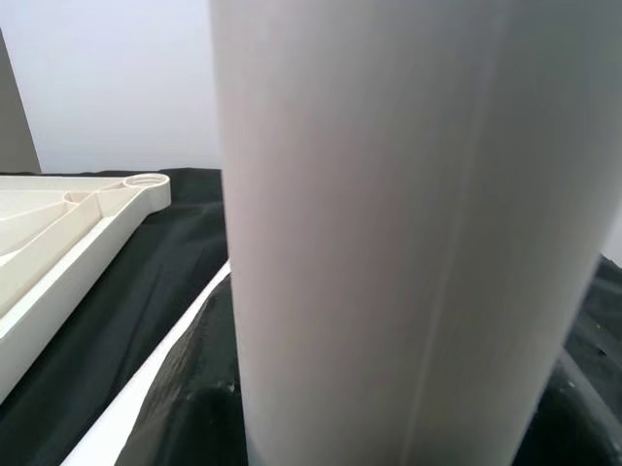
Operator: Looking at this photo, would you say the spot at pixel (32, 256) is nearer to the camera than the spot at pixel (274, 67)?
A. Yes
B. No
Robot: B
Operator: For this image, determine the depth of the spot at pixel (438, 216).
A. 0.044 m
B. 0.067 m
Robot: A
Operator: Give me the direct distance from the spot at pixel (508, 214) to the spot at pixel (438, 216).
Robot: 0.008 m
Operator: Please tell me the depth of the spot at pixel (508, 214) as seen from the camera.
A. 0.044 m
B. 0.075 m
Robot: A
